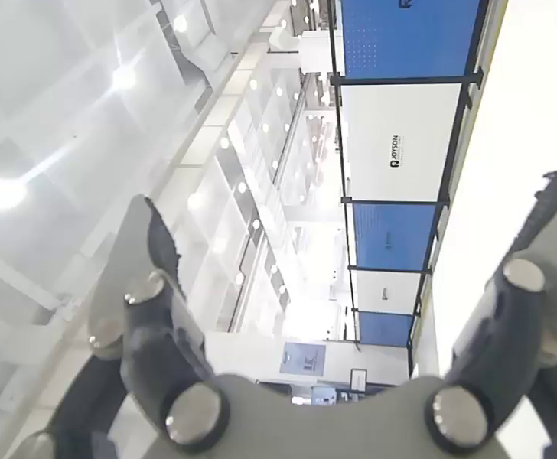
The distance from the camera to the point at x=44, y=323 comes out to 3.27 meters.
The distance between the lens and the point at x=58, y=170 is 3.08 meters.
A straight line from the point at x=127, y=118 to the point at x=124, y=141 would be 0.22 meters long.
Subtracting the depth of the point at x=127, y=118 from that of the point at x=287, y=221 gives 1.90 meters.
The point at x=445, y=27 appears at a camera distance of 1.32 meters.
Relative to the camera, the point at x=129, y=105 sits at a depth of 3.45 meters.
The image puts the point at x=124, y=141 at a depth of 3.51 meters.
